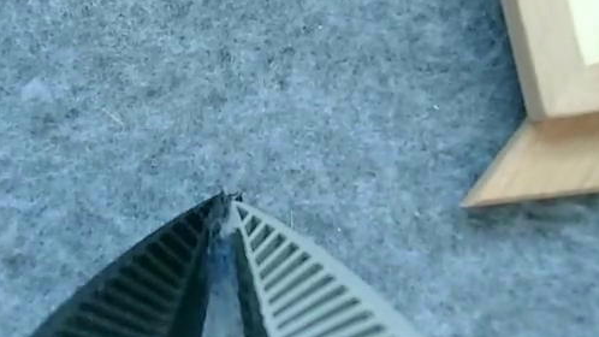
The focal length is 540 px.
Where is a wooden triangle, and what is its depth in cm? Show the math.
Position in the image: (571, 155)
Endpoints: (542, 122), (551, 197)
Size in pixels = √((551 - 542)² + (197 - 122)²) = 76 px
Actual size ≈ 1.6 cm
Depth = focal length × actual size / size in pixels = 540 × 1.6 / 76 = 11.4 cm
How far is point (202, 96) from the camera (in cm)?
13.7
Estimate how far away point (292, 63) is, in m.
0.13
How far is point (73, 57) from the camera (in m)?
0.14
